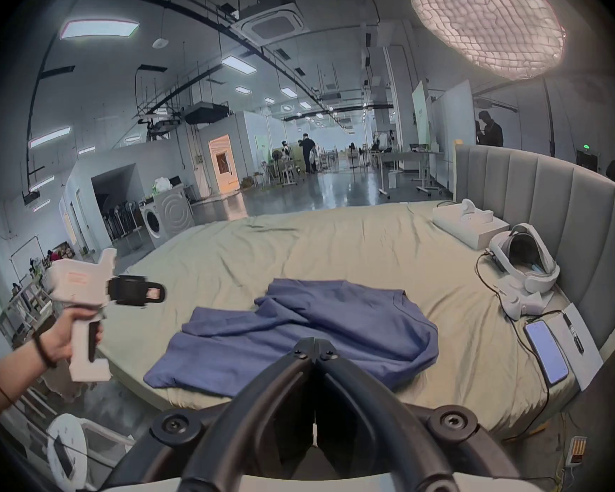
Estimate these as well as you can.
The spot at (236, 288) appears at a camera distance of 2 ft.
In this image, the spot at (346, 133) is behind the spot at (309, 319) by roughly 20 ft.
Looking through the camera, the spot at (274, 99) is about 21 ft away.
Seen from the camera, the spot at (376, 118) lies at a depth of 20 ft.
Along the camera's viewing axis, the spot at (269, 136) is 23 ft out.
The straight-line distance between the spot at (269, 136) and the spot at (236, 288) is 26 ft.
Looking through the camera, the spot at (263, 83) is about 19 ft away.
